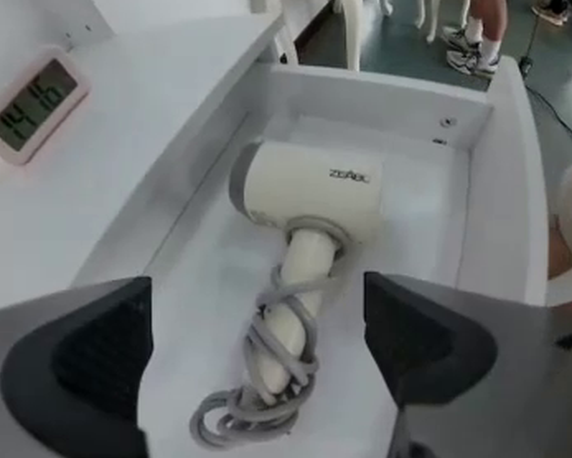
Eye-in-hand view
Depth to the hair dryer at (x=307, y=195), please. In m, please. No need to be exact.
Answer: The hair dryer at (x=307, y=195) is at a depth of 0.17 meters.
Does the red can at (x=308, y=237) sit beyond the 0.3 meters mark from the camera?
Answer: I can't answer that: there isn't a red can in the photo.
